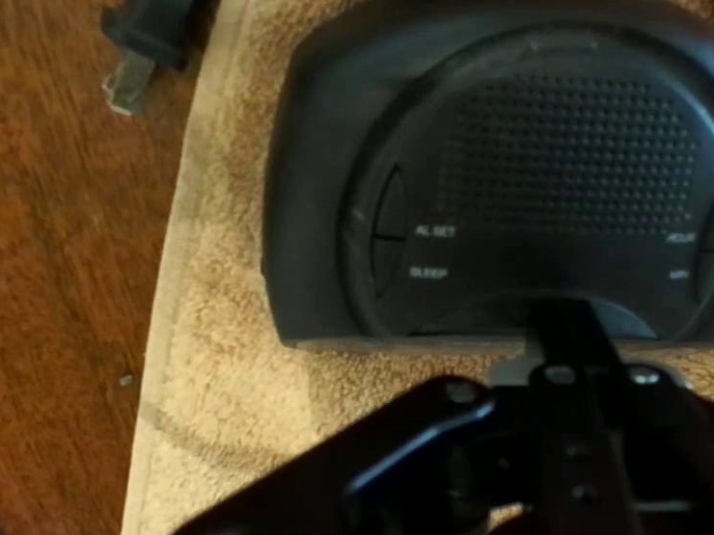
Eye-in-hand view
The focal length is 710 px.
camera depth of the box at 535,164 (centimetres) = 16.2
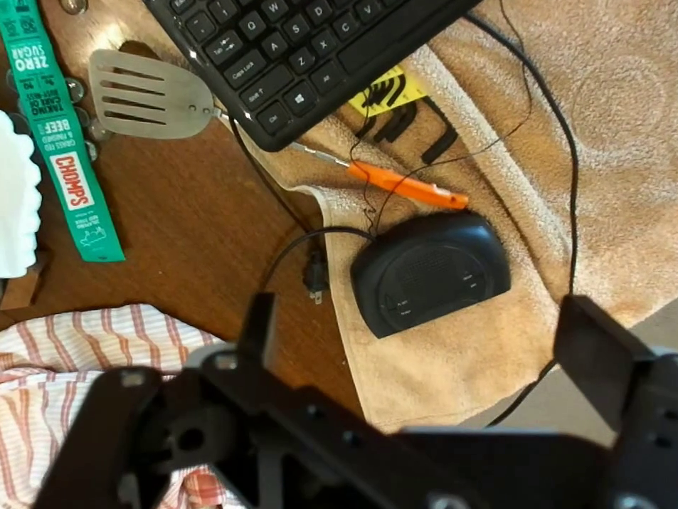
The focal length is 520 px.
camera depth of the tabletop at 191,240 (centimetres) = 46.3
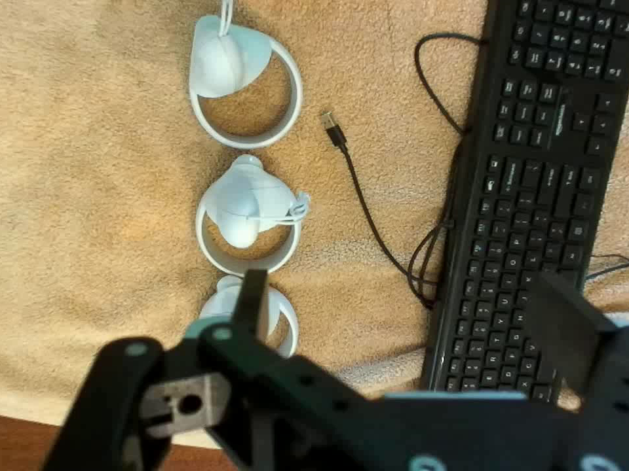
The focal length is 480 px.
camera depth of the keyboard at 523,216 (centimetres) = 43.5
